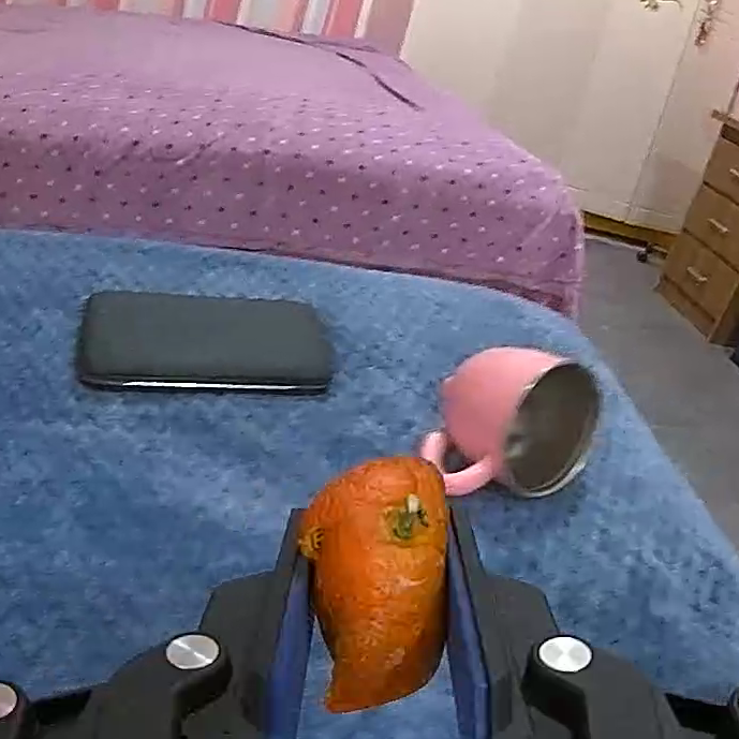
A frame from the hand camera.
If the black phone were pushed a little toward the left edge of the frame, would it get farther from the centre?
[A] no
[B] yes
B
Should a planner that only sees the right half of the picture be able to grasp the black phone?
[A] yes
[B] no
B
